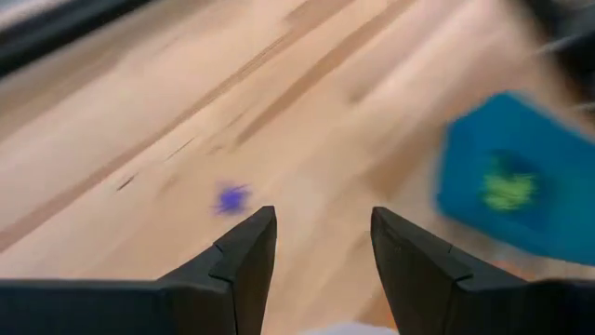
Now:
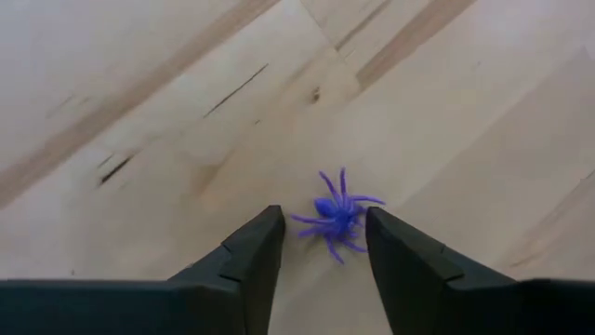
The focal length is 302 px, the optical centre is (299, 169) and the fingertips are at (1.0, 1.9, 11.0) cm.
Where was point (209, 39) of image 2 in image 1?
[171, 126]
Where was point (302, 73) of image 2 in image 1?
[212, 138]
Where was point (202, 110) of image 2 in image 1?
[166, 156]
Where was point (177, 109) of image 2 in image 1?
[154, 156]
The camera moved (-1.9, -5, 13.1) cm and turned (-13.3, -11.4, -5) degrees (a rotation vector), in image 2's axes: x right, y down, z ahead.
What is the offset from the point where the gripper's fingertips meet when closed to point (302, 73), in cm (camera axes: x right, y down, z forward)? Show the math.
Same point in image 1: (212, 138)
Lens distortion: small, but the shift is too small to rely on once the turn is undone
Depth ≈ 10.5 cm
Right of the camera = (x - centre x) · depth / focal length = (302 - 299) · 10.5 / 302 = 0.1 cm
Down from the camera = (y - centre y) · depth / focal length = (73 - 169) · 10.5 / 302 = -3.3 cm
From the fingertips = (right, down, depth) - fingertips = (0.1, -3.3, 10.5) - (1.0, 1.9, 11.0) = (-0.9, -5.2, -0.5) cm
Between the fingers? no
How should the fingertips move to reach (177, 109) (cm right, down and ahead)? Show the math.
Same point in image 1: (154, 156)
Lens distortion: small
Without the rotation = (154, 156) rotated by (13.3, 11.4, 5) degrees = (223, 77)
Shift in x = 223 - 177 = 46 px
Pixels from centre = 223 - 299 = -76 px
Depth = (focal length · move right - pixels from centre · move ahead) / shift = (302 · (-1.9) - (-76) · 13.1) / 46 = (-573.8 - (-995.6)) / 46 = 421.8 / 46 = 9.2 cm
Right of the camera = (x - centre x) · depth / focal length = (177 - 299) · 9.2 / 302 = -3.7 cm
Down from the camera = (y - centre y) · depth / focal length = (109 - 169) · 9.2 / 302 = -1.8 cm
From the fingertips = (right, down, depth) - fingertips = (-3.7, -1.8, 9.2) - (1.0, 1.9, 11.0) = (-4.7, -3.7, -1.8) cm
Between the fingers? no
